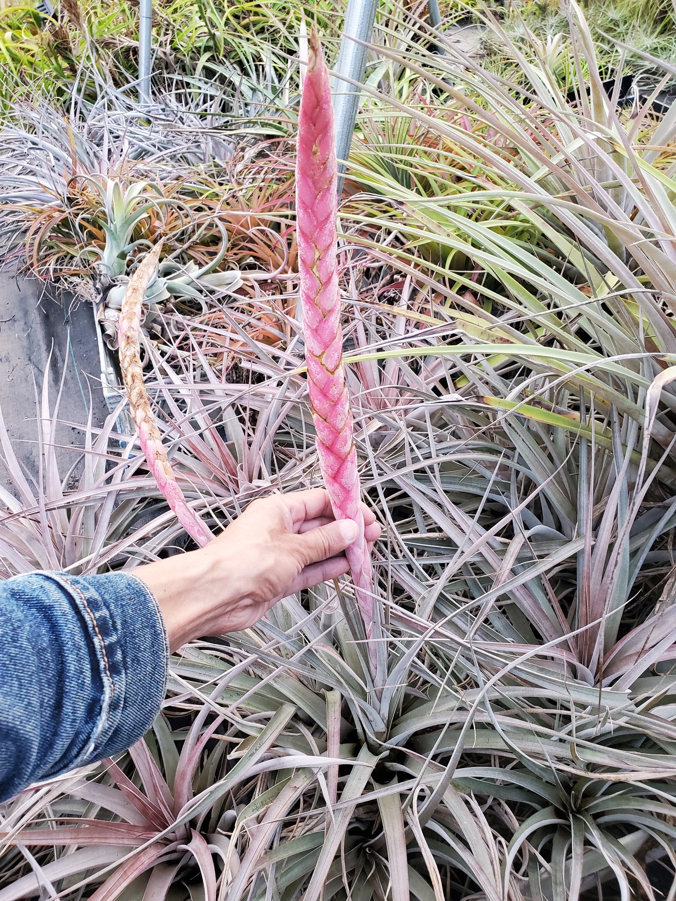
Whats the length of the denim cuff
A rough figure will do. Reply in plain English.
The true length of the denim cuff, not its pixel size, is 130 millimetres.

How far away does the denim cuff sit from the point where this was shot? A rough figure will do. Reply in plain English.
The camera depth at the denim cuff is 512 millimetres.

